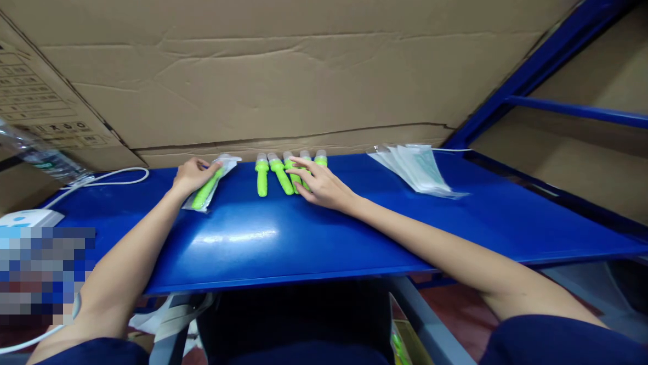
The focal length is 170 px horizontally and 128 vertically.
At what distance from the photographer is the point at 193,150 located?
399 millimetres

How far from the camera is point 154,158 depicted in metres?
0.38

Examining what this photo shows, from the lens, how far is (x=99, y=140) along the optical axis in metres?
0.28

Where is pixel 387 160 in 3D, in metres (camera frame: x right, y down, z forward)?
(0.157, -0.074, 0.540)

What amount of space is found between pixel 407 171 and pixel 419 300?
0.37 m

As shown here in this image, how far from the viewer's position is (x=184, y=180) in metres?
0.27

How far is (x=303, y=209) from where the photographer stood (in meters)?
0.36

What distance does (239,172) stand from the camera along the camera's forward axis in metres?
0.40

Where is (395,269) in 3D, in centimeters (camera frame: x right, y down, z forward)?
(9.9, 16.9, 29.3)

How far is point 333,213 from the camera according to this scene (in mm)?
359

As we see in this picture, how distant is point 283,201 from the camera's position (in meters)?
0.37

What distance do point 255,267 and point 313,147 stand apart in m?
0.41

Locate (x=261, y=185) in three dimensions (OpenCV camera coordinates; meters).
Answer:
(-0.137, 0.009, 0.373)

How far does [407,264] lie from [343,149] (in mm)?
390

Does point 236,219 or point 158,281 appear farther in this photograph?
point 236,219

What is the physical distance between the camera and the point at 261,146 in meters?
0.46

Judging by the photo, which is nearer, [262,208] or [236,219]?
[236,219]

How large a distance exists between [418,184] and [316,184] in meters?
0.26

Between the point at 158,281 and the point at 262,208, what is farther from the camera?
the point at 262,208

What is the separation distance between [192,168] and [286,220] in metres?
0.23

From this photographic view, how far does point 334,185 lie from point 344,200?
0.125ft
